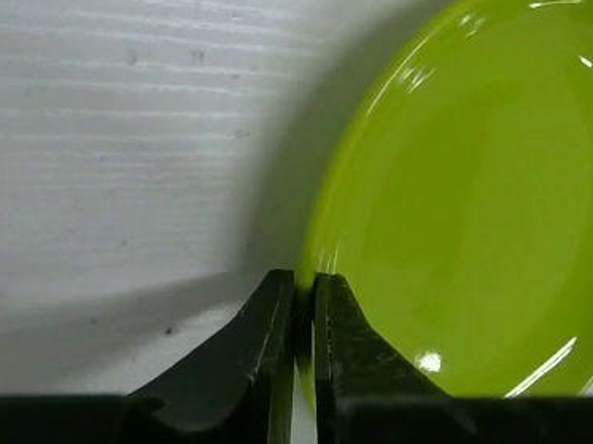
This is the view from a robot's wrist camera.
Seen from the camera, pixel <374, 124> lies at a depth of 6 inches.
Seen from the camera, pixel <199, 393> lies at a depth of 3 inches.
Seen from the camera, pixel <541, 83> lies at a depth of 7 inches.
